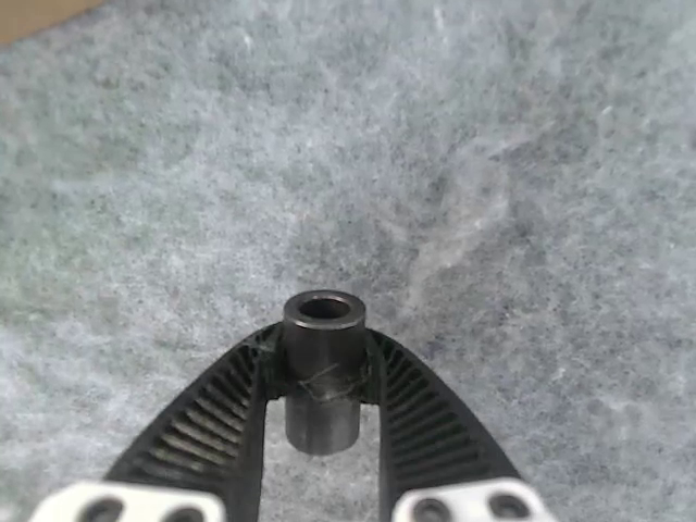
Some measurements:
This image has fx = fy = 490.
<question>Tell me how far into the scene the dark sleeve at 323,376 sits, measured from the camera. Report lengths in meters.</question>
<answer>0.108 meters</answer>
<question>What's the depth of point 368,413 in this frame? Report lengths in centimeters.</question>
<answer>14.0 centimeters</answer>
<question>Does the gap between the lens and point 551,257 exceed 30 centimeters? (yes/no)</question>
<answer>no</answer>
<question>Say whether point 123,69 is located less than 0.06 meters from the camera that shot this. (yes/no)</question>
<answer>no</answer>
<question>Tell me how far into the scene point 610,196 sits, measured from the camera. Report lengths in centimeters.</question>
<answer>13.1 centimeters</answer>
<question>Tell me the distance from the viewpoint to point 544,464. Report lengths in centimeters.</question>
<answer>14.1 centimeters</answer>
